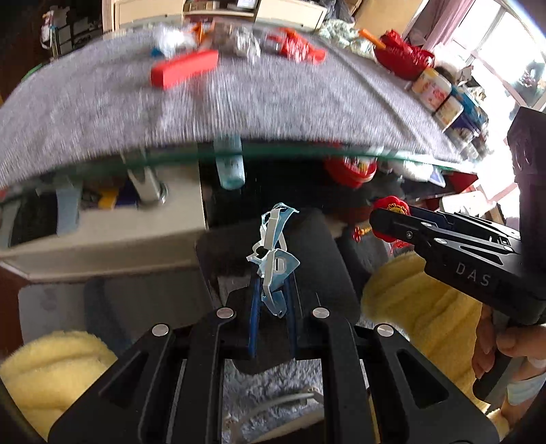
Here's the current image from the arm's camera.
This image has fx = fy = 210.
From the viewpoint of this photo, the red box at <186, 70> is 15.4 cm away.
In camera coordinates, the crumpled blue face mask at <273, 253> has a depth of 11.3 cm.
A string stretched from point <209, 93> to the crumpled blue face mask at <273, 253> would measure 14.8 cm.
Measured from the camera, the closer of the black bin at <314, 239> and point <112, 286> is the black bin at <314, 239>.
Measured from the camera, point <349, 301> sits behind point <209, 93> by 11.7 cm.
